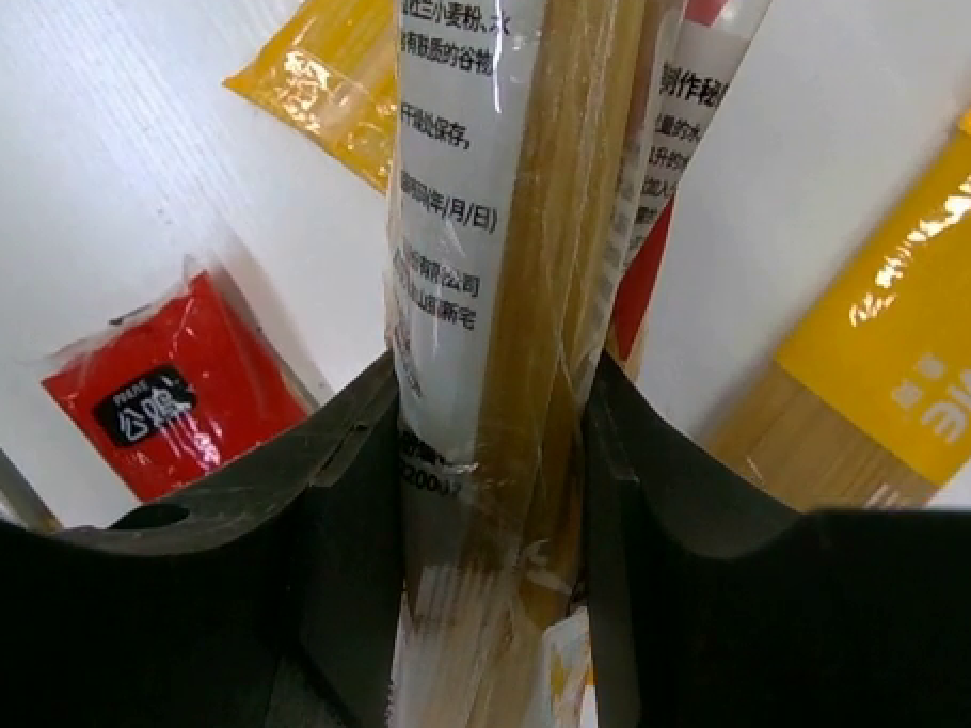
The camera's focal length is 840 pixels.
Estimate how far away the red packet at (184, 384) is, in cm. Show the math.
Physical size ≈ 7.2 cm
Edges: (90, 439), (260, 341)
Apparent size = √((260 - 90)² + (439 - 341)²) = 196 px
Distance from the camera = focal length · physical size / apparent size = 840 · 7.2 / 196 = 30.9 cm
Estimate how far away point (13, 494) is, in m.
0.36
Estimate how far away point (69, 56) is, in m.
0.32
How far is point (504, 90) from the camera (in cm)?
9.6
